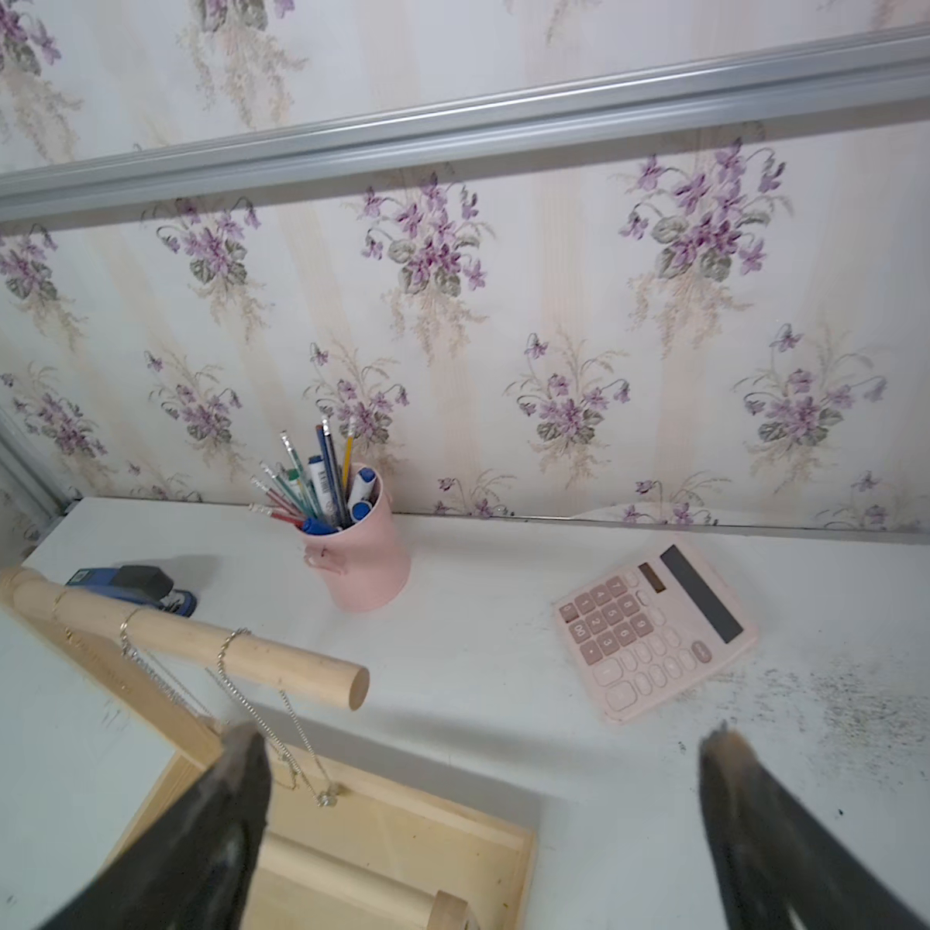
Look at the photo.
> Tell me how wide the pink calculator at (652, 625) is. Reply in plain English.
The width of the pink calculator at (652, 625) is 14.7 cm.
